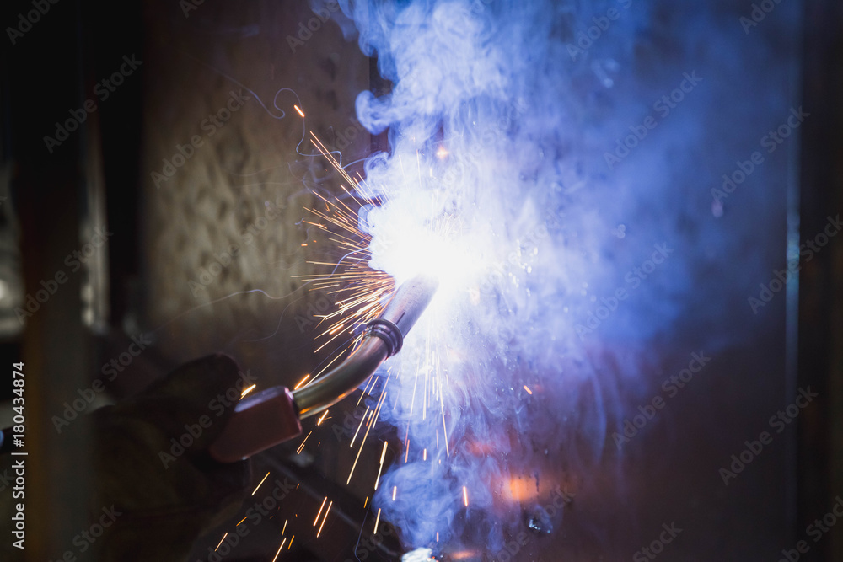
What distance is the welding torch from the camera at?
~0.412 m
